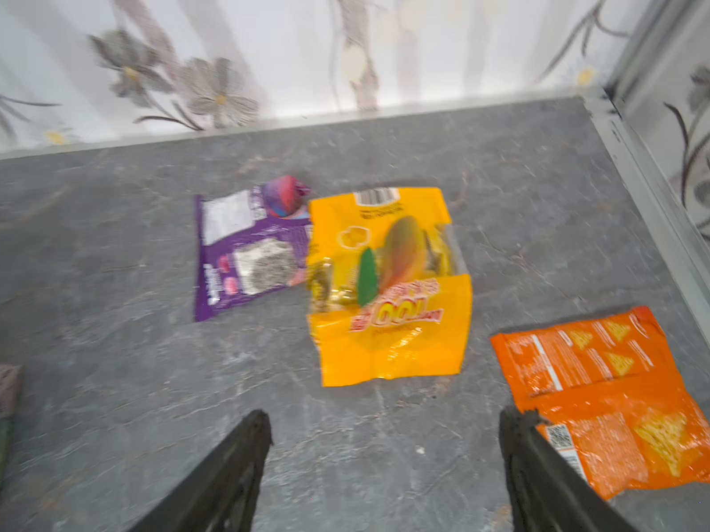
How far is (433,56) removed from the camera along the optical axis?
40.4 cm

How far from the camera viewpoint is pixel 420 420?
26.9 cm

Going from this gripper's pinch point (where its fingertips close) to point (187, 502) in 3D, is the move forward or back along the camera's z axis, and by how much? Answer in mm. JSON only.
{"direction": "back", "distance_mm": 27}

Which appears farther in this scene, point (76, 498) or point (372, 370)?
point (76, 498)

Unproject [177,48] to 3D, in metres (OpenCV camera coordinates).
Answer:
(-0.229, -0.267, 0.406)

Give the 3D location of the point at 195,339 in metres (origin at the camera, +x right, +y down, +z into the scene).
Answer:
(-0.164, 0.072, 0.334)

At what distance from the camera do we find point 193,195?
41.9 centimetres

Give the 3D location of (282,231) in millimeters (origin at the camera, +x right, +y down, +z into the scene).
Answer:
(-76, -36, 335)

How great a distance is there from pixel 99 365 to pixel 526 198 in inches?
19.58

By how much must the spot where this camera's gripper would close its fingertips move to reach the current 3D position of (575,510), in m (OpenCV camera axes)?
(0.033, -0.005, -0.043)

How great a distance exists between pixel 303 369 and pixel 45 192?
45.7 cm

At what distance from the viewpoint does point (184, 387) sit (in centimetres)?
31.5

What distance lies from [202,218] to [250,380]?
0.177 meters

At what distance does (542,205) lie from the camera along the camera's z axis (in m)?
0.335

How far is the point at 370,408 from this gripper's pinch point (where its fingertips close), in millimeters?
198

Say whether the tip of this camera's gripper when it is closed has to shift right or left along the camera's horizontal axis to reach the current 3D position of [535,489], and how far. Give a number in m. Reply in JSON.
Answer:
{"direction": "right", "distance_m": 0.032}

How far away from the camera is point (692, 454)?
0.207m

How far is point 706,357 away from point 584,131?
275 millimetres

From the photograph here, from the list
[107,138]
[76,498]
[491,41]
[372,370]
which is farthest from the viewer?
[107,138]

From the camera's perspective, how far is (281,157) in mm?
425

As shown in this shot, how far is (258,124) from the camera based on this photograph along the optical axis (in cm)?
48.1

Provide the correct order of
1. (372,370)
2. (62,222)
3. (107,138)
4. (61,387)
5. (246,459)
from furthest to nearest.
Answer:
(107,138)
(62,222)
(61,387)
(372,370)
(246,459)

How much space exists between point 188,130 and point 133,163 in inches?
3.74

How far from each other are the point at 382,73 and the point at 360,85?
0.121 ft

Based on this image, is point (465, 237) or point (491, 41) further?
point (491, 41)

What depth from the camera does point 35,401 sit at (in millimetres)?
334

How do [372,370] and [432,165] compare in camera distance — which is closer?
[372,370]
